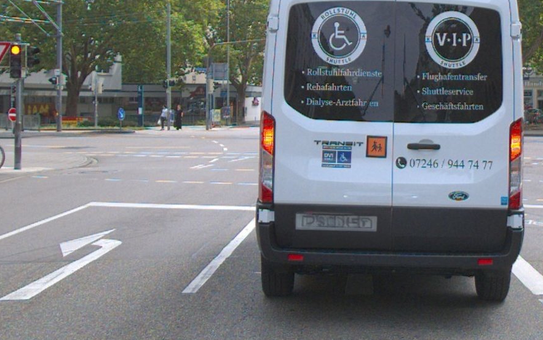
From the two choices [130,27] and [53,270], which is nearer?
[53,270]

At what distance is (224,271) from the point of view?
30.7 ft

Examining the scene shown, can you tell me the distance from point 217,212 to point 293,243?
8.35 m

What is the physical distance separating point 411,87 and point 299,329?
180 cm

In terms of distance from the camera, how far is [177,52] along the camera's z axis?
80564 millimetres

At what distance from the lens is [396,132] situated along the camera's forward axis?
7016 mm

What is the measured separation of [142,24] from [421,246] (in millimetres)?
74501

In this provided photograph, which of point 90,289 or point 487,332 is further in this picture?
point 90,289

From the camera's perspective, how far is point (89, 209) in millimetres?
16554

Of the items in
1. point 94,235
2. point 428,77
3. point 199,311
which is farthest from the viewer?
point 94,235

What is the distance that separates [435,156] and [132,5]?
75.3m

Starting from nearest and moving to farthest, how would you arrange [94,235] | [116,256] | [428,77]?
[428,77]
[116,256]
[94,235]

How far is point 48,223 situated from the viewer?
14636 mm

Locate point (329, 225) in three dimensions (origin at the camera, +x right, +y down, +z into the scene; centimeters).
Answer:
(42, 38, 719)

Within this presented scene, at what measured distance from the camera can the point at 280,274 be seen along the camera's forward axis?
7410mm

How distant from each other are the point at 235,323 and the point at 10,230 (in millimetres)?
7343

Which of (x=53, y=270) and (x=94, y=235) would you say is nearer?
(x=53, y=270)

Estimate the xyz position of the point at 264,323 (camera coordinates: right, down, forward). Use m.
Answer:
(-0.04, 1.03, 7.13)

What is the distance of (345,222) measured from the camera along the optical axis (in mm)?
7185

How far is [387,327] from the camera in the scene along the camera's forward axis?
7008 mm

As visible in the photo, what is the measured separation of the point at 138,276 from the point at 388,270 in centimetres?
244

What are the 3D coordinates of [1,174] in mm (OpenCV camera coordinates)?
(-6418, 62, 24798)

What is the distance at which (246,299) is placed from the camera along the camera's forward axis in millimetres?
8111
